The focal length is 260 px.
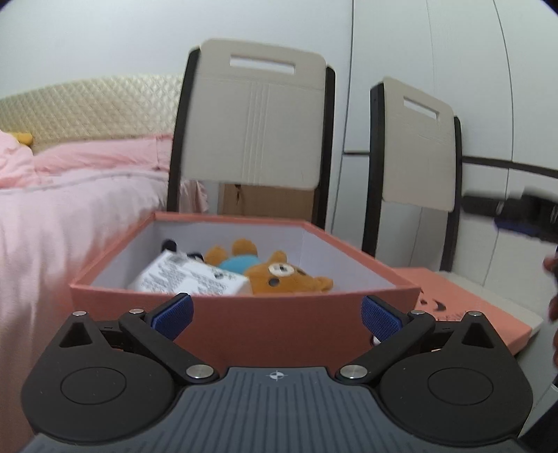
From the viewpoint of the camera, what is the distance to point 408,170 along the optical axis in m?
0.586

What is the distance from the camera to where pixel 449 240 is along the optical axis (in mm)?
665

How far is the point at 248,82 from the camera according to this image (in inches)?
19.22

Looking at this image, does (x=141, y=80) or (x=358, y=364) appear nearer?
(x=358, y=364)

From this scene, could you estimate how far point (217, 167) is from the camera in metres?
0.505

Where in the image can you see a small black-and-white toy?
(170,245)

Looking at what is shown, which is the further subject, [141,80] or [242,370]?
[141,80]

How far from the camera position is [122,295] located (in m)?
0.149

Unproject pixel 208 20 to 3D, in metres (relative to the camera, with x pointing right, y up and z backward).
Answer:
(-0.389, 1.205, -1.069)

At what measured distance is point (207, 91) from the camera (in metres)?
0.474

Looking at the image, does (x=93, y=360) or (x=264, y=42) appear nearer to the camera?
(x=93, y=360)

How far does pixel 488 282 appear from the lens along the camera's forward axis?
1.739ft

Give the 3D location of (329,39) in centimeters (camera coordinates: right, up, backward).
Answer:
(32.2, 118.8, -124.8)

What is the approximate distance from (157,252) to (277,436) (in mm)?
436

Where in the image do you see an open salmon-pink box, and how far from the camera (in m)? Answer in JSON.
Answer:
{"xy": [244, 324], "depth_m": 0.185}

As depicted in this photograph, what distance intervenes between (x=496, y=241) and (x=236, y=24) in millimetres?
1579

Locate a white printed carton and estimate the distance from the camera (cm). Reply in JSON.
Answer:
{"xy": [190, 279], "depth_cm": 27.5}

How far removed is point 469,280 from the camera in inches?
23.58

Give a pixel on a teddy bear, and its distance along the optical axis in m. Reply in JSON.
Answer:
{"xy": [279, 272], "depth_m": 0.331}

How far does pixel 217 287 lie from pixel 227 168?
31.1 centimetres

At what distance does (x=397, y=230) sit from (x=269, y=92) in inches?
29.94
